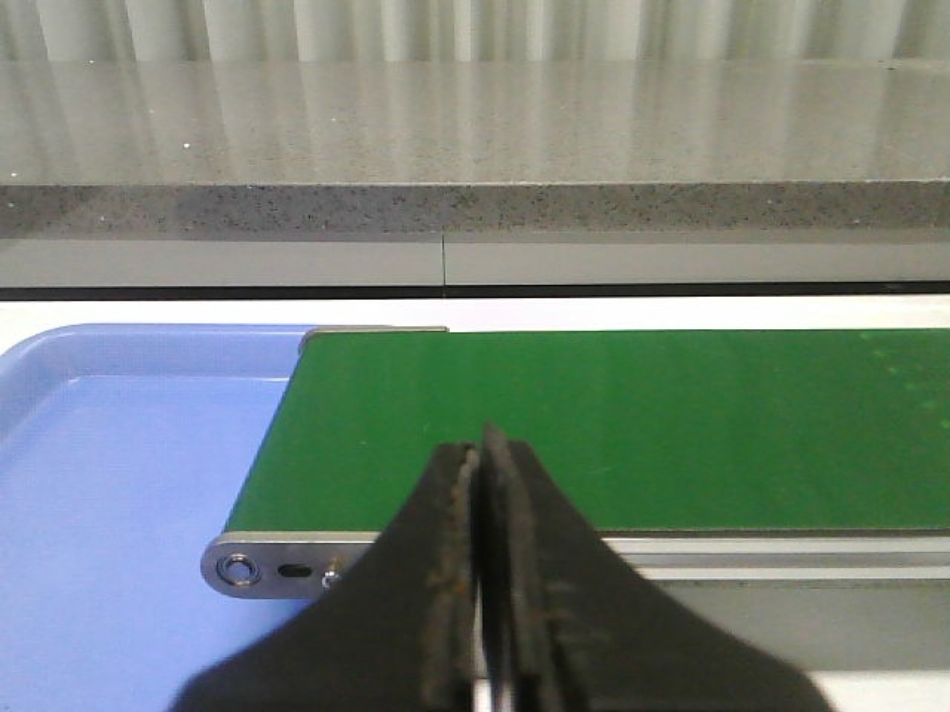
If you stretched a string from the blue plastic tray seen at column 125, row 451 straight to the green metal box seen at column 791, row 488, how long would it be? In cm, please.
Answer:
33.9cm
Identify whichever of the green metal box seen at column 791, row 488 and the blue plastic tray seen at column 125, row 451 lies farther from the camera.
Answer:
the blue plastic tray
